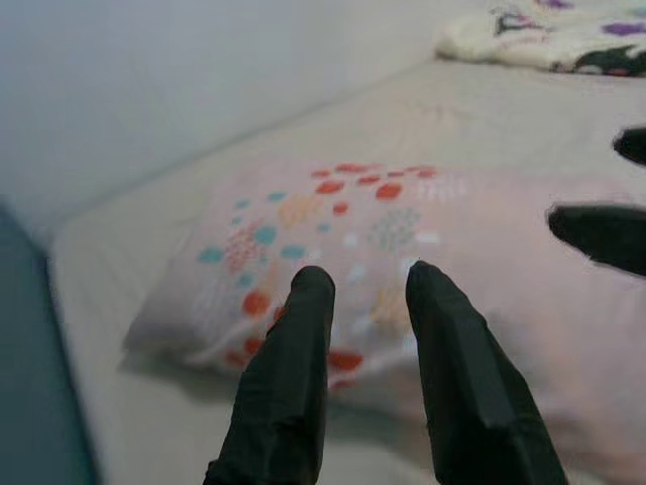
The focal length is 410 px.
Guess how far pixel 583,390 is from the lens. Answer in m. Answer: 0.33 meters
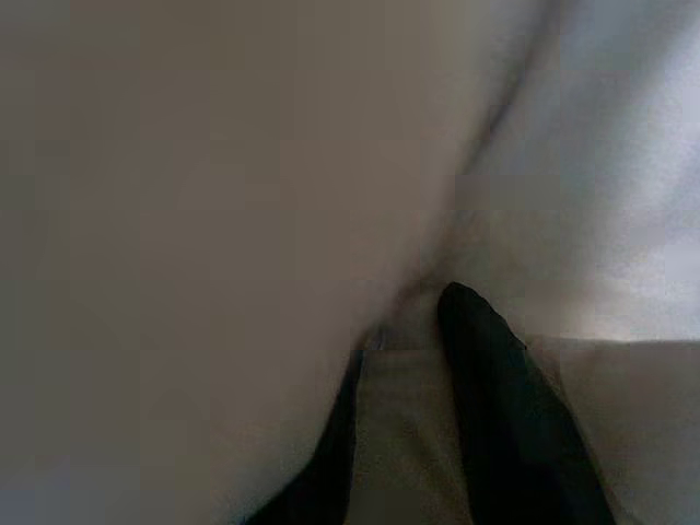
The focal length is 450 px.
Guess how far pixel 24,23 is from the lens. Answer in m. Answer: 0.07 meters
